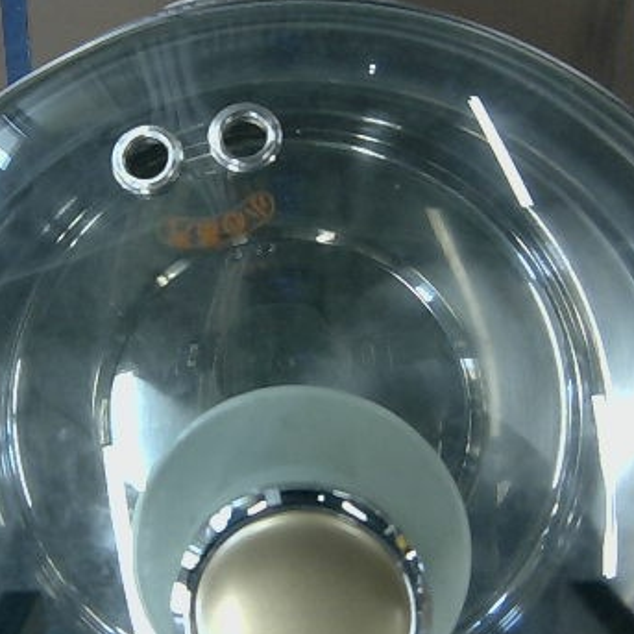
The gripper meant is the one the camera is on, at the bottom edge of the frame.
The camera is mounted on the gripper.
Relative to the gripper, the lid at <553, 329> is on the right.
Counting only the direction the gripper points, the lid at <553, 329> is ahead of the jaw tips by 3.9 inches.
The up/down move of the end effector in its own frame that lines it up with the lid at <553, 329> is 1.5 inches up.
